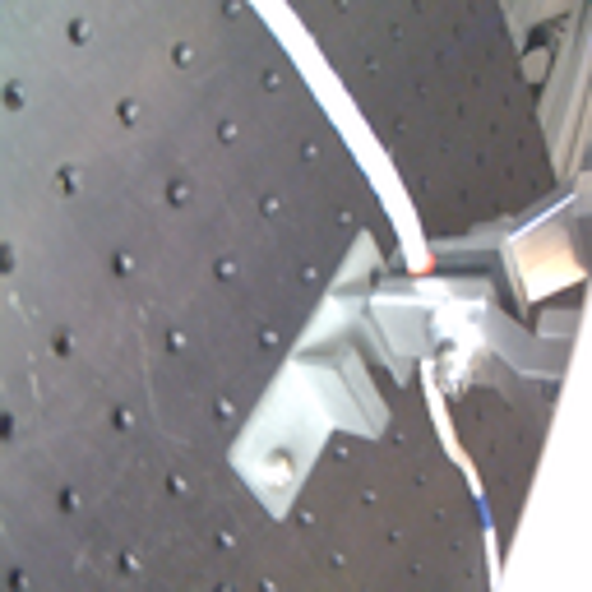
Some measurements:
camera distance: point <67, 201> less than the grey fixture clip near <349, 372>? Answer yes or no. yes
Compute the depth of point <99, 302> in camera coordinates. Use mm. 137
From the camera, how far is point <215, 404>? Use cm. 16.1
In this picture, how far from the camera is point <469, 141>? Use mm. 250
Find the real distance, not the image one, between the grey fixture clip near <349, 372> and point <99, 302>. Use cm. 8.0
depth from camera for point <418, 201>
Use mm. 222
